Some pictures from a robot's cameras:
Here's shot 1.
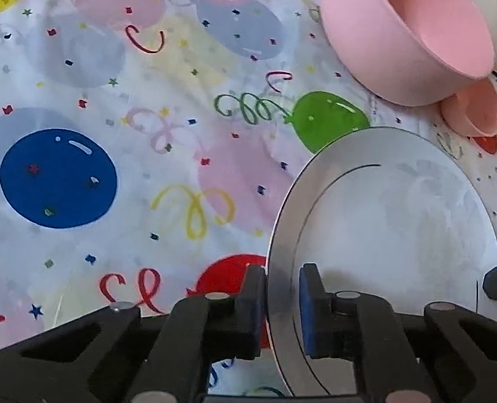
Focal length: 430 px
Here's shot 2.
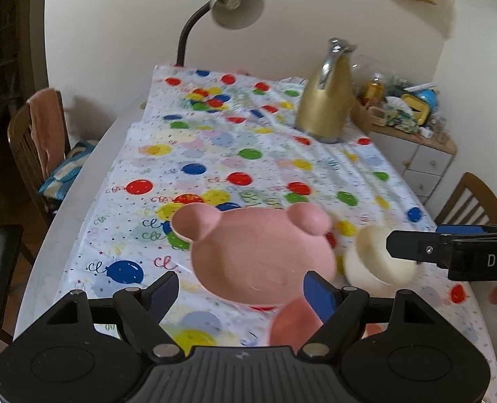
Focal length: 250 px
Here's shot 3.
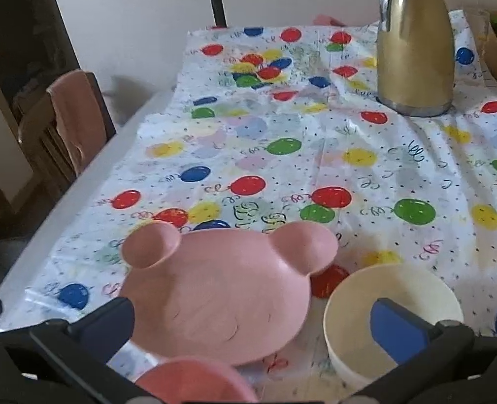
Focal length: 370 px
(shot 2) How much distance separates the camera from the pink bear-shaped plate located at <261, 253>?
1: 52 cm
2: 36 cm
2

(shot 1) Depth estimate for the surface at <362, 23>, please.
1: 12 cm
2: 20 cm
2

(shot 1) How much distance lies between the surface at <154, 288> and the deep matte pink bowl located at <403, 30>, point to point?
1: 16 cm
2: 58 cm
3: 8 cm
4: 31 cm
1

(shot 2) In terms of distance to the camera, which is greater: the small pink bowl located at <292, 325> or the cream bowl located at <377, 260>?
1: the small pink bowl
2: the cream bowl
2

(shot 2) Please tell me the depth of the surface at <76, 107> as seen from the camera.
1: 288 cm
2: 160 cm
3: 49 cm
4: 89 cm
4

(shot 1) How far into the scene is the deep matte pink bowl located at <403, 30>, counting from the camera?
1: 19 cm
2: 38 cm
1

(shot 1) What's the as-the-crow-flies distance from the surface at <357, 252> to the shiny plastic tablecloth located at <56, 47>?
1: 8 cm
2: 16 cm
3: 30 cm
2

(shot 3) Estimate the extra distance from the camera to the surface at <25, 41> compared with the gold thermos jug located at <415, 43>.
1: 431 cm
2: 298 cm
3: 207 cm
3

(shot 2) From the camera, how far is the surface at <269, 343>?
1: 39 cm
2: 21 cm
2

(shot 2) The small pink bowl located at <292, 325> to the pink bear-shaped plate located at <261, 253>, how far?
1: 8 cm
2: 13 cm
2

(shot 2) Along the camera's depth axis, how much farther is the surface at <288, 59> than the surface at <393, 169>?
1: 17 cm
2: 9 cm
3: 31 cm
3

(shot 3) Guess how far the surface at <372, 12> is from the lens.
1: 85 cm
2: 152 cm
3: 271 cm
1

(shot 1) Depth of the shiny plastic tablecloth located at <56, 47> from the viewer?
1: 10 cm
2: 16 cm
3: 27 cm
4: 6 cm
2

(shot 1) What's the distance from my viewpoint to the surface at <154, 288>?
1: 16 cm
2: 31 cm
1

